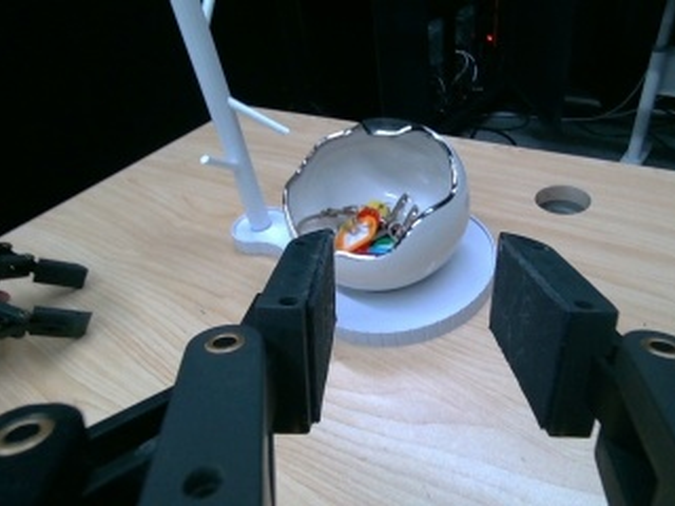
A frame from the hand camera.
(1) Depth estimate for the spot at pixel (123, 376), please.
Solution: The camera is 356 millimeters from the spot at pixel (123, 376).
(2) I want to know how far the spot at pixel (123, 376) is from the keys at pixel (370, 226).
Solution: About 218 millimeters.
(3) Find the depth of the keys at pixel (370, 226).
Solution: 357 millimeters, roughly.
(4) Nearer to camera: the spot at pixel (214, 485), or the spot at pixel (555, 365)?
Solution: The closer one is the spot at pixel (214, 485).
(5) Is the spot at pixel (654, 125) nearer the camera than the spot at pixel (587, 325) is?
Solution: No
(6) How far back from the lens is the spot at pixel (91, 334)?
Solution: I'd say 402 millimeters.
(7) Estimate the camera's range to the spot at pixel (433, 460).
Solution: Close to 254 millimeters.
